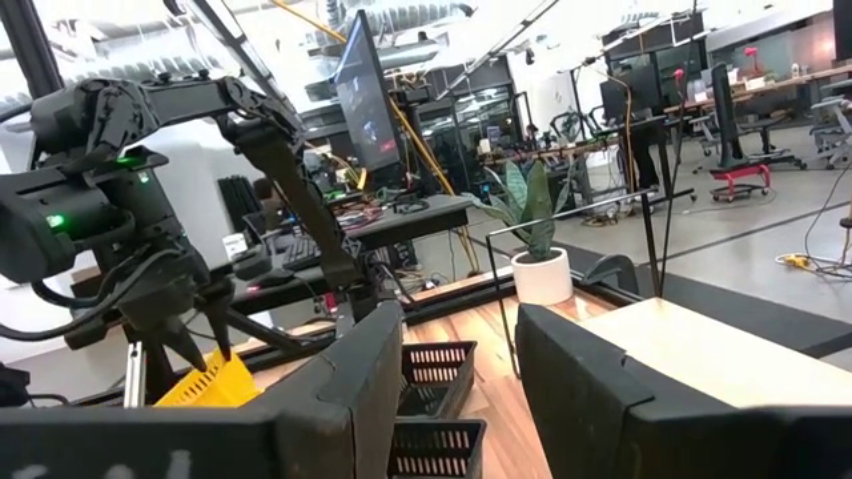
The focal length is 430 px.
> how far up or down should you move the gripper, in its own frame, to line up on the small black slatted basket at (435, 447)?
down by 259 millimetres
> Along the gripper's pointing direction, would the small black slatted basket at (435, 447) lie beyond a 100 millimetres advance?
yep
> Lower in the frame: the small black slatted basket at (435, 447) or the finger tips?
the small black slatted basket at (435, 447)
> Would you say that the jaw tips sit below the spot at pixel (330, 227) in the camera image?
yep
